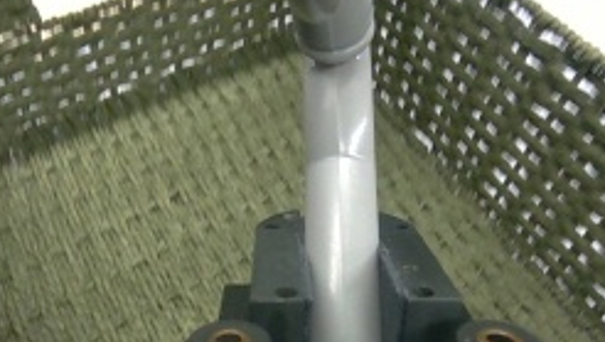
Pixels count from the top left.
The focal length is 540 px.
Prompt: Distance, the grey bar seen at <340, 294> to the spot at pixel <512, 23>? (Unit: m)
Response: I get 0.190m.

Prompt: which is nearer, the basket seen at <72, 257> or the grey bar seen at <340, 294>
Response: The grey bar, I think.

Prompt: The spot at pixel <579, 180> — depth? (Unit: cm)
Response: 23.7cm.

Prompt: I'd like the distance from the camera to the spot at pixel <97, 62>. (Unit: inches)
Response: Around 12.1in.

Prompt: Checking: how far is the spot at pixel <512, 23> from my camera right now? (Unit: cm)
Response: 23.7cm, roughly.

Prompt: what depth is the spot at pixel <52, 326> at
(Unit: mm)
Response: It's roughly 245mm from the lens.

